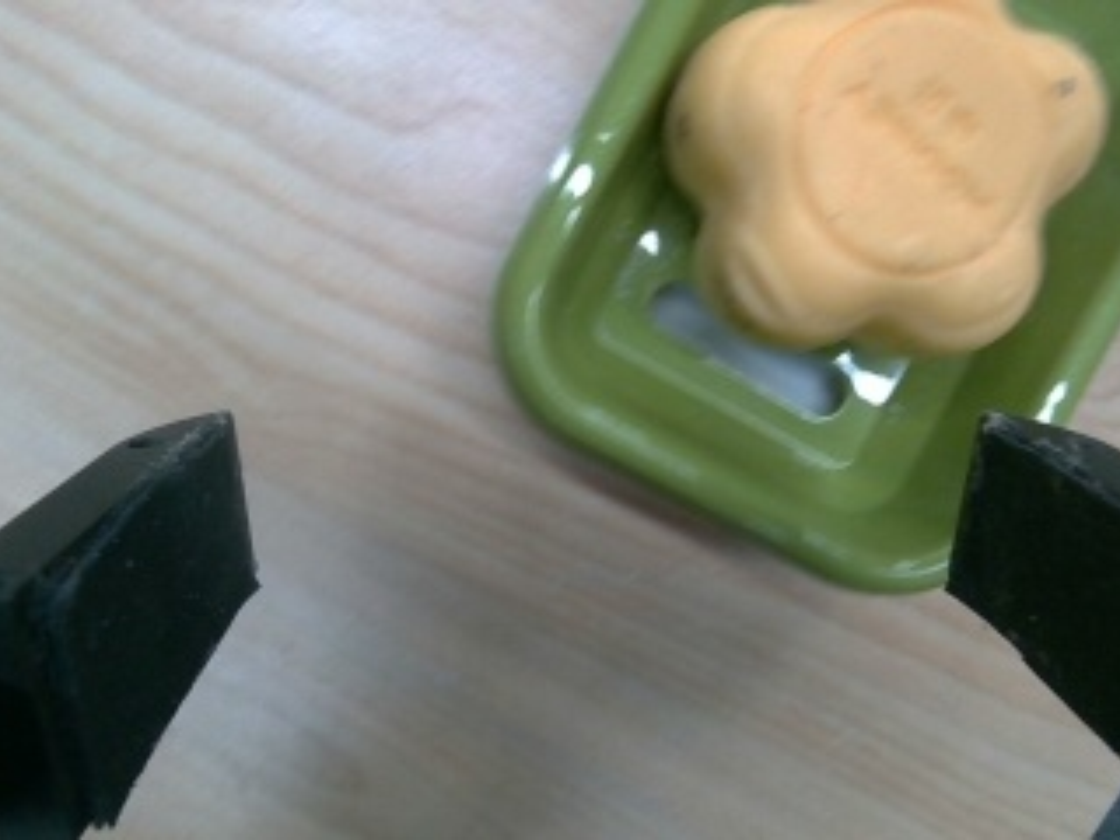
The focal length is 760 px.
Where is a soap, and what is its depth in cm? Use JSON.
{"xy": [887, 162], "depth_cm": 10.9}
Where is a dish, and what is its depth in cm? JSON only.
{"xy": [642, 376], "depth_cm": 14.8}
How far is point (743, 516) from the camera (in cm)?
12.5
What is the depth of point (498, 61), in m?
0.148
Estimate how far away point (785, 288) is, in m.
0.112
